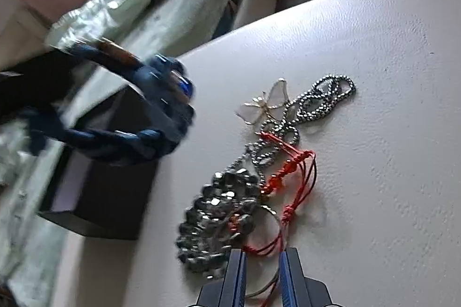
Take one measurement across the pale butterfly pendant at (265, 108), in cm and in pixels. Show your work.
Actual span ≈ 3.3 cm
Endpoints: (246, 122), (287, 94)
Span in pixels = √((287 - 246)² + (122 - 94)²) = 50 px
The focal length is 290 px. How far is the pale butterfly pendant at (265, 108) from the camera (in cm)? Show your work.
Distance = focal length · actual span / span in pixels = 290 · 3.3 / 50 = 19.1 cm
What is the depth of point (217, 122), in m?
0.215
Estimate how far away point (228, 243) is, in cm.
15.5
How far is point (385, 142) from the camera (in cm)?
13.3
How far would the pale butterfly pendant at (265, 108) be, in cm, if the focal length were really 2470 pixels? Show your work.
Distance = focal length · actual span / span in pixels = 2470 · 3.3 / 50 = 163.0 cm
